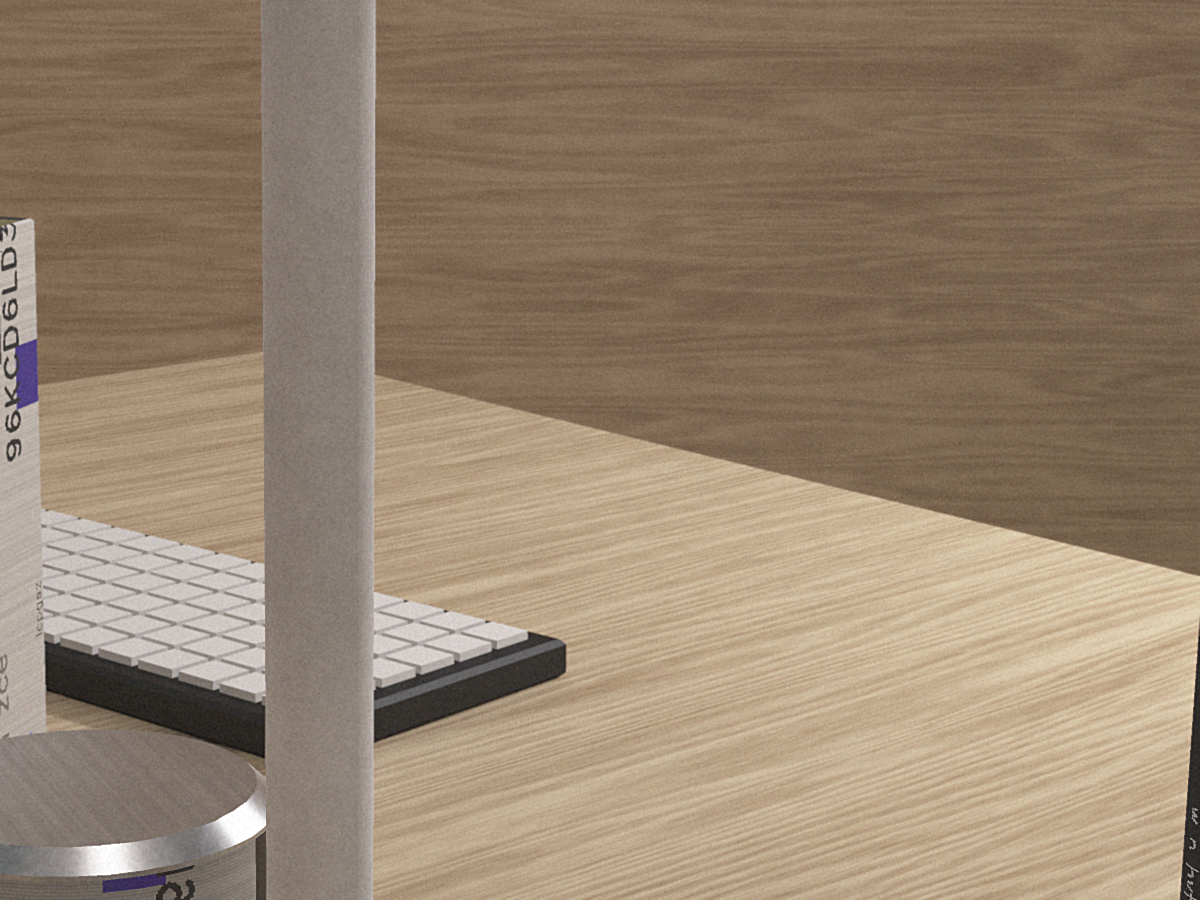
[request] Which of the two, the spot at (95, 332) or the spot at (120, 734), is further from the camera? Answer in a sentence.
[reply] Measured from the camera, the farther of the spot at (95, 332) and the spot at (120, 734) is the spot at (95, 332).
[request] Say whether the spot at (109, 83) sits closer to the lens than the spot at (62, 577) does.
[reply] No.
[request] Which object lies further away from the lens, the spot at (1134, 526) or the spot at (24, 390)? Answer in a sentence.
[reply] Of the spot at (1134, 526) and the spot at (24, 390), the more distant from the viewpoint is the spot at (1134, 526).
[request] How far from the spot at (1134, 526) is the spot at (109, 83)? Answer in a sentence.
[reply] distance from the spot at (109, 83) to the spot at (1134, 526) is roughly 138.4 centimetres
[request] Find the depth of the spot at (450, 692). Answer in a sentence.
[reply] The distance from the camera to the spot at (450, 692) is 93.0 centimetres.
